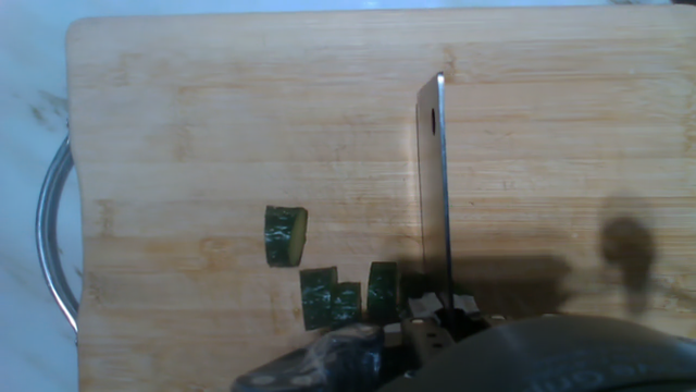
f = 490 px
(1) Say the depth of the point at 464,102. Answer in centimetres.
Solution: 25.5
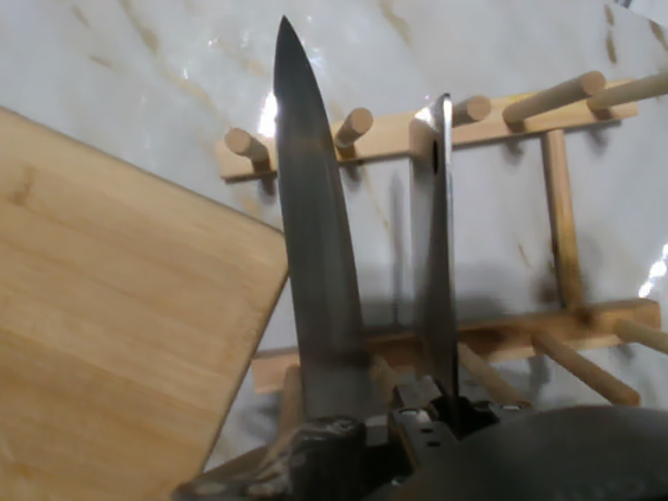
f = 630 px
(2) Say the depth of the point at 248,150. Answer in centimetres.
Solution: 22.8
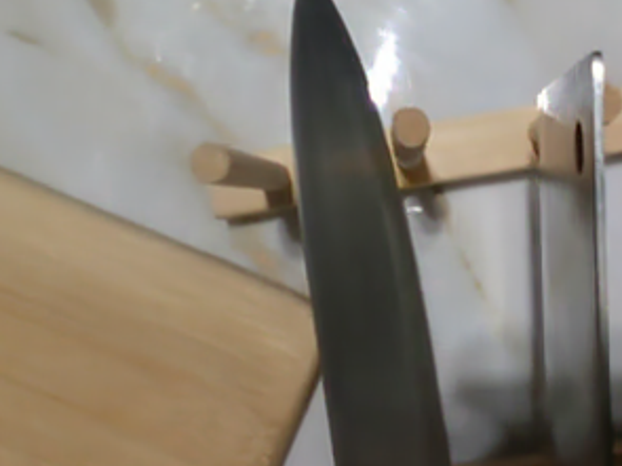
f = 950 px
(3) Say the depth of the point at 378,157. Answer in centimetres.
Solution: 28.9
